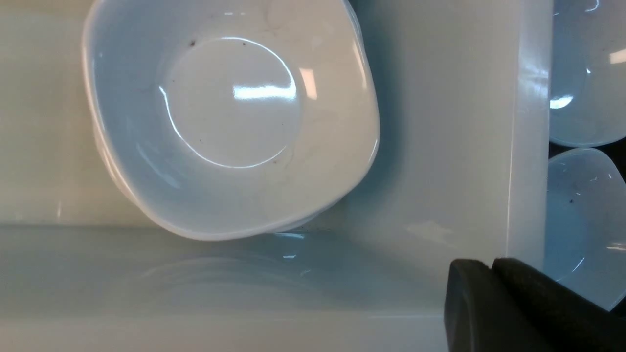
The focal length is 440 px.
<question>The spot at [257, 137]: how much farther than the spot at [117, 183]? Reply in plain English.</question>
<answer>The depth of the spot at [257, 137] minus the depth of the spot at [117, 183] comes out to 30mm.</answer>
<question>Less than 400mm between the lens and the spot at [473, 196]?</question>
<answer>Yes.</answer>
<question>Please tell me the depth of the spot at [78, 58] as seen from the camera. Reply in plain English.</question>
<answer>The spot at [78, 58] lies at roughly 261mm from the camera.</answer>
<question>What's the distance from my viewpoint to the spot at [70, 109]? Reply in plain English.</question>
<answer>The estimated depth of the spot at [70, 109] from the camera is 260mm.</answer>
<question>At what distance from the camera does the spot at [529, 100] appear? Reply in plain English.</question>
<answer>The range from the camera to the spot at [529, 100] is 179mm.</answer>
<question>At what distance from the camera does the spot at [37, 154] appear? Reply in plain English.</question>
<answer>The spot at [37, 154] is at a depth of 255mm.</answer>
